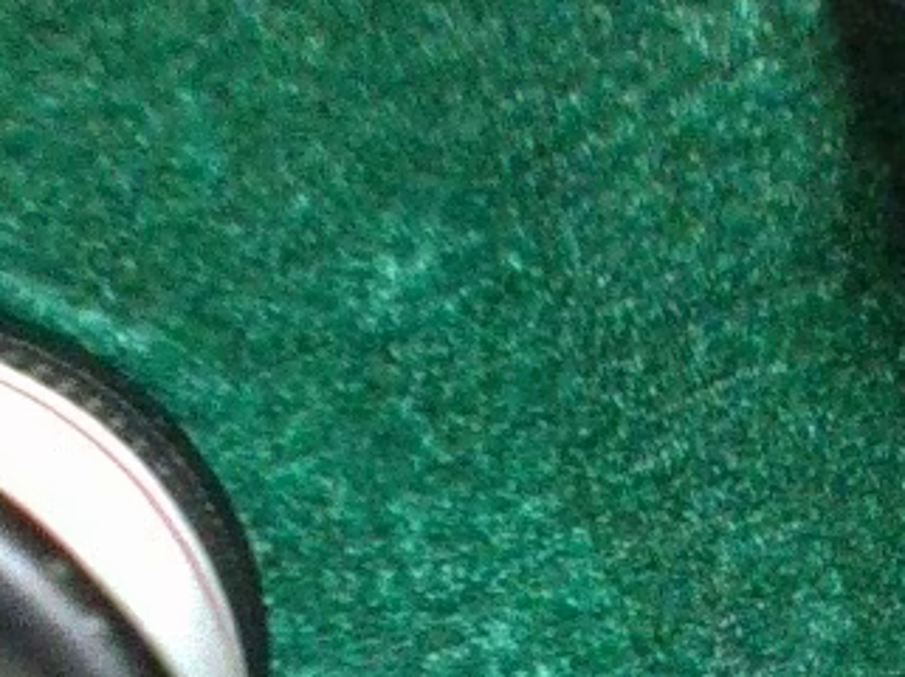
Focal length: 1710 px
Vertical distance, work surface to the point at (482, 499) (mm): 0
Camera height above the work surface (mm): 192
